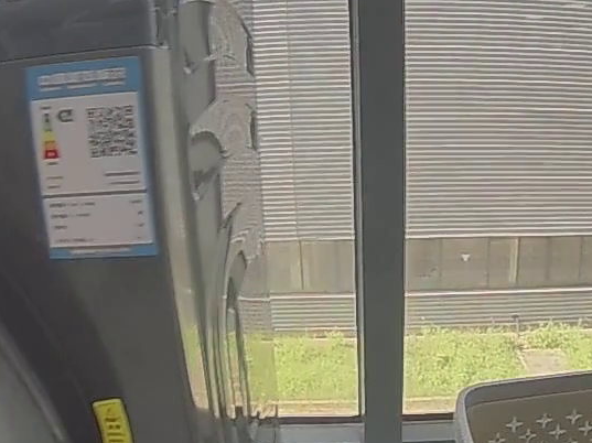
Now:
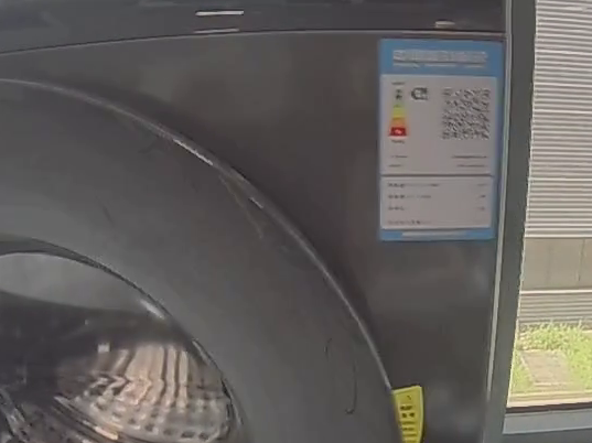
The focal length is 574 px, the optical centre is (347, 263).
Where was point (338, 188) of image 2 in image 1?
[11, 211]
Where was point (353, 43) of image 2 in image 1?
[4, 74]
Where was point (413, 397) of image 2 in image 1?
[115, 409]
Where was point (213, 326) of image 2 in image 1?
out of view
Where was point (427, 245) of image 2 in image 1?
[102, 261]
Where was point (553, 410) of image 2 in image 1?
hidden
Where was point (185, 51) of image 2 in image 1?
out of view
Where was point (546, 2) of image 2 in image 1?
out of view
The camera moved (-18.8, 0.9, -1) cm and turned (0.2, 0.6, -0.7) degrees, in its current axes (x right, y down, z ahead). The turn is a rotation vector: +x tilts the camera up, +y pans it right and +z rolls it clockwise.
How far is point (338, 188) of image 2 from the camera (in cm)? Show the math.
In image 1: (11, 211)
Lens distortion: too large to triangulate
Estimated depth ≈ 30.5 cm
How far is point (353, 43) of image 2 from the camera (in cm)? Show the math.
In image 1: (4, 74)
Lens distortion: too large to triangulate
Estimated depth ≈ 28.0 cm
